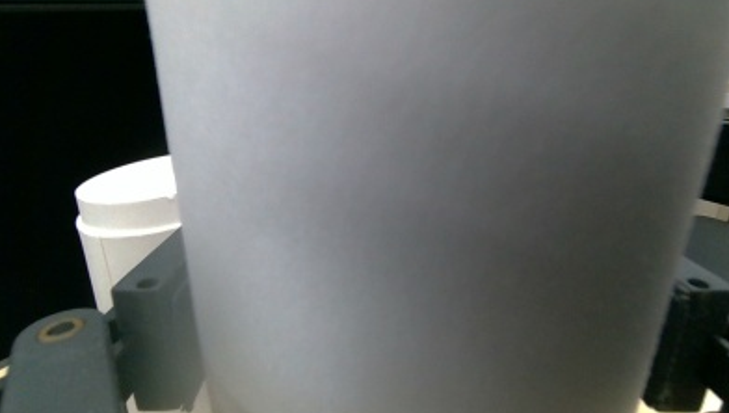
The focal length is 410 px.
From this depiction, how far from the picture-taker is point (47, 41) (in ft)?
3.164

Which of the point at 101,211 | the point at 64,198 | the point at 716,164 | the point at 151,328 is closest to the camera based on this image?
the point at 151,328

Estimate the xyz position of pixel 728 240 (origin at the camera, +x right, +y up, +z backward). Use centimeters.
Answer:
(86.7, -8.2, -96.0)

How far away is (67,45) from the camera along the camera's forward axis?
998 mm

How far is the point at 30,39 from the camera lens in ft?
3.085

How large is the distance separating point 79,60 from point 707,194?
1453 millimetres

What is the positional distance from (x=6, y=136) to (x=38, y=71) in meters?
0.172

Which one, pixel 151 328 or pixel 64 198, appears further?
pixel 64 198

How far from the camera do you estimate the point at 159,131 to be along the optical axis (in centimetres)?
121.5

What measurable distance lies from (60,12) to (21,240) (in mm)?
578

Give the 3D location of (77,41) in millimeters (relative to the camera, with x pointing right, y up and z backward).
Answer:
(-727, 417, -1009)

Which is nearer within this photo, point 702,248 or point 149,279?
point 149,279

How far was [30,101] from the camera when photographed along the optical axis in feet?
3.174

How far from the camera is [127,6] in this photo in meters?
1.073

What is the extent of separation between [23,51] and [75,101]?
14.5 centimetres

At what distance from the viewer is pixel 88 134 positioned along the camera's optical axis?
1075mm

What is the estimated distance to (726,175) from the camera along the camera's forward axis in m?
0.719

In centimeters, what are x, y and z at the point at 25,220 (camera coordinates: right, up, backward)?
(-85.9, -3.5, -101.4)

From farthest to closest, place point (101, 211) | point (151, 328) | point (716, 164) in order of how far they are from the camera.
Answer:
point (716, 164)
point (101, 211)
point (151, 328)

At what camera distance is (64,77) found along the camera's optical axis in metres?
1.006

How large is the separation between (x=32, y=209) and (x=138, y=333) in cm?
124.9

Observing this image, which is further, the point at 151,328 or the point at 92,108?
the point at 92,108

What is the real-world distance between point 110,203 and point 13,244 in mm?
1185
